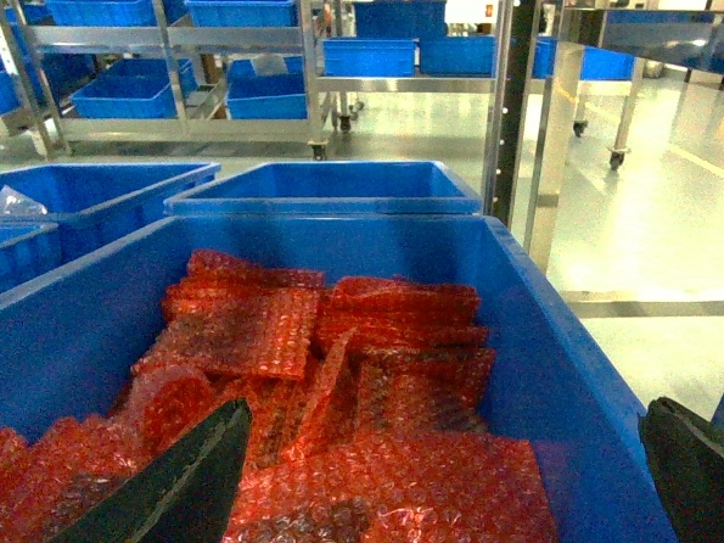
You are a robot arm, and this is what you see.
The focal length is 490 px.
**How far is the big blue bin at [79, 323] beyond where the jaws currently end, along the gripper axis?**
0.215 metres

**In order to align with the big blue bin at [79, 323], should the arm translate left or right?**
Left

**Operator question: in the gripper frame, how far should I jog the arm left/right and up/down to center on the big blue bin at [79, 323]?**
0.241 metres left, 0.117 metres down

